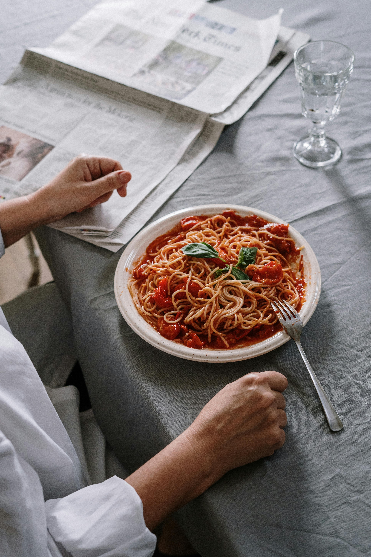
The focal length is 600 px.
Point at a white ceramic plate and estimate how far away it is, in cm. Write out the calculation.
Location: (204, 352)
Edges: (114, 284), (319, 292)
Apparent size = sqrt((319 - 114)^2 + (292 - 284)^2) = 205 px
Real size: about 24.6 cm
Distance from the camera = focal length * real size / apparent size = 600 * 24.6 / 205 = 72.0 cm
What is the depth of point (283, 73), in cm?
102.1
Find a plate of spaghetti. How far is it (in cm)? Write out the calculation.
Location: (216, 281)
Edges: (115, 293), (319, 271)
Apparent size = sqrt((319 - 115)^2 + (293 - 271)^2) = 205 px
Real size: about 24.9 cm
Distance from the camera = focal length * real size / apparent size = 600 * 24.9 / 205 = 72.9 cm
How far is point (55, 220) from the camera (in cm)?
86.0
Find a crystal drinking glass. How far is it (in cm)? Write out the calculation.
Location: (321, 97)
Edges: (315, 167), (325, 40)
Apparent size = sqrt((325 - 315)^2 + (167 - 40)^2) = 127 px
Real size: about 18.6 cm
Distance from the camera = focal length * real size / apparent size = 600 * 18.6 / 127 = 87.9 cm
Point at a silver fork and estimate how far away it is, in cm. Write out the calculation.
Location: (295, 334)
Edges: (279, 301), (338, 430)
Apparent size = sqrt((338 - 279)^2 + (430 - 301)^2) = 142 px
Real size: about 16.1 cm
Distance from the camera = focal length * real size / apparent size = 600 * 16.1 / 142 = 68.0 cm
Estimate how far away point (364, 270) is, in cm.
76.8
